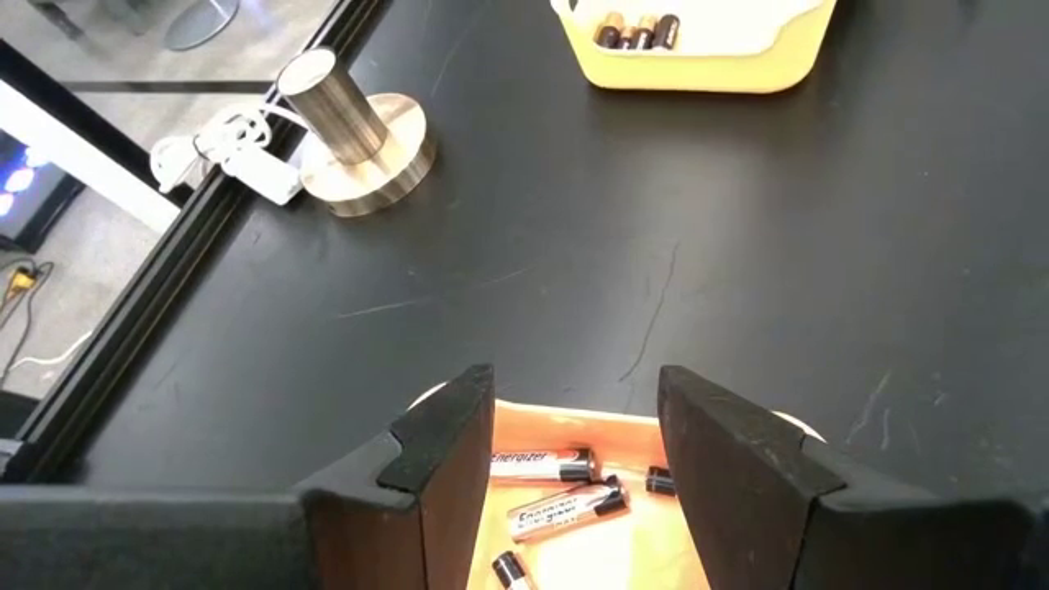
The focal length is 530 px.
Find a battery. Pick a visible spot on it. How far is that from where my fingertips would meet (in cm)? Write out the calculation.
Where the fingertips would meet: at (579, 393), depth ~ 11.0 cm
Battery: at (592, 500), depth ~ 23.1 cm
Ahead = object depth - fingertip depth = 23.1 - 11.0 = 12.1 cm
Right of the fingertips ~ 1.7 cm
Down from the fingertips ~ 6.8 cm
Straight-line distance = sqrt(ahead**2 + right**2 + down**2) = sqrt(12.1**2 + 1.7**2 + 6.8**2) = 14.0 cm
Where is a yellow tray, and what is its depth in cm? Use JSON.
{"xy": [762, 72], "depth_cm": 34.2}
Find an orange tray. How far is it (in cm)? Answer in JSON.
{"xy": [628, 551], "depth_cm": 22.7}
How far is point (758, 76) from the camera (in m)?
0.346
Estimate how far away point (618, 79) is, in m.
0.384
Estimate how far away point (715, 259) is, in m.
0.291
